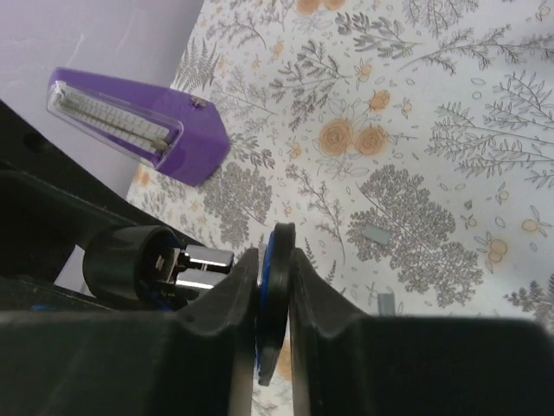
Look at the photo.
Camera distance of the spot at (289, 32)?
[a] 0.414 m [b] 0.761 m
a
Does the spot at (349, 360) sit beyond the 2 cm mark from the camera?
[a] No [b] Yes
b
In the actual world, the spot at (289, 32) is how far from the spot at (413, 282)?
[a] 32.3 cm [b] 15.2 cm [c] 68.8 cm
a
